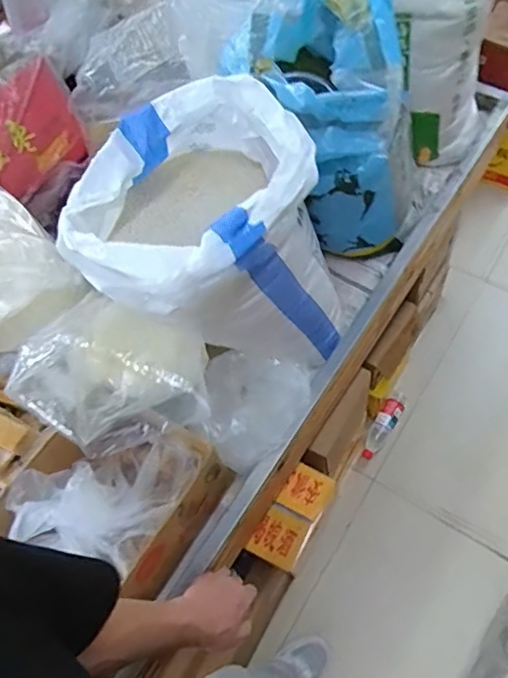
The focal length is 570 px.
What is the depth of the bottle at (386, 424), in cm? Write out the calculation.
Endpoints: (399, 398), (363, 458)
Physical size ≈ 21.3 cm
Size in pixels = √((399 − 363)² + (458 − 398)²) = 70 px
Depth = focal length × physical size / size in pixels = 570 × 21.3 / 70 = 173.4 cm
